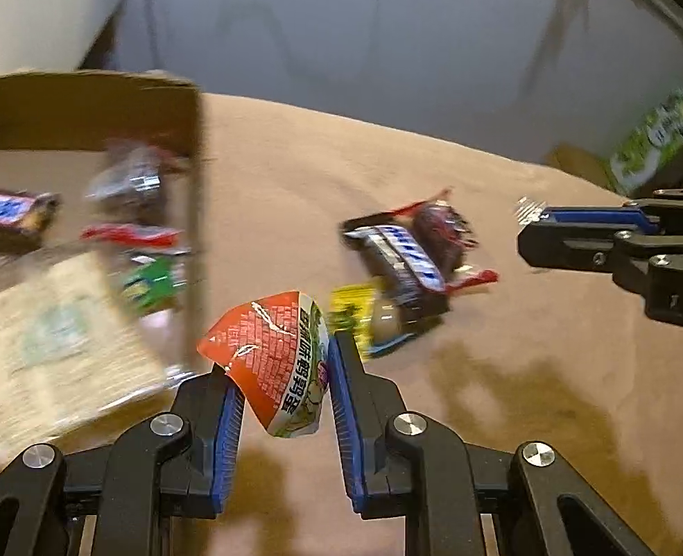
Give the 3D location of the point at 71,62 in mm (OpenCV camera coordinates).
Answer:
(-323, -256, 389)

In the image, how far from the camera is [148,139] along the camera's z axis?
0.24 m

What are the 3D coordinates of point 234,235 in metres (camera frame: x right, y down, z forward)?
(-0.065, -0.025, 0.251)

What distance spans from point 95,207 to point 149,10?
21.29 inches

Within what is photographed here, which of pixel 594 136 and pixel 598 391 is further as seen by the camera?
pixel 594 136

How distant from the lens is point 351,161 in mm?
305

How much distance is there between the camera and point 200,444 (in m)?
0.07

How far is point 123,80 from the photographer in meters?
0.20

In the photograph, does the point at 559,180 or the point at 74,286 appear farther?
the point at 559,180

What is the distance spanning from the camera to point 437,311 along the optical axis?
0.847 ft

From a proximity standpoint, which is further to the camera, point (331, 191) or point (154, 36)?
point (154, 36)

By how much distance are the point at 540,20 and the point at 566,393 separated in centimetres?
63.5

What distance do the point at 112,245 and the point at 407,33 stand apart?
627mm

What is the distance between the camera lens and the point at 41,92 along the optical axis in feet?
0.62

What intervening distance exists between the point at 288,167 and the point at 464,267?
0.465 ft

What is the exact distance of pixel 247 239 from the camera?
0.25 meters

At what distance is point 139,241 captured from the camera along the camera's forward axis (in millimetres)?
205

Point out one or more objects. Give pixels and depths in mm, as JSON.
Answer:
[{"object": "orange-and-green snack packet", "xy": [272, 369], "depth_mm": 101}]
